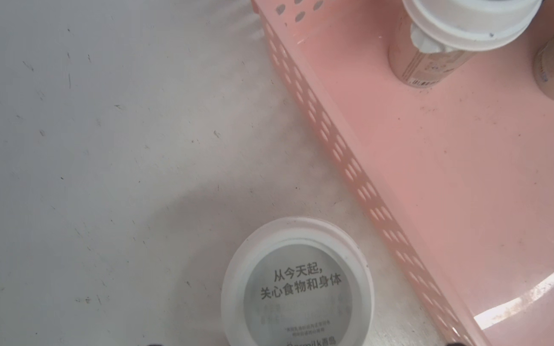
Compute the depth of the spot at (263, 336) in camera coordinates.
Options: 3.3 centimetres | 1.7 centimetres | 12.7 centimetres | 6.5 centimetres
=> 12.7 centimetres
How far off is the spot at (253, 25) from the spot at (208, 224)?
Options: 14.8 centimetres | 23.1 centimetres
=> 14.8 centimetres
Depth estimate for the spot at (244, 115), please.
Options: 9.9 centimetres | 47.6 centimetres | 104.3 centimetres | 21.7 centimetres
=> 21.7 centimetres
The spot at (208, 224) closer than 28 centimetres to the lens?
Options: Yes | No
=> Yes
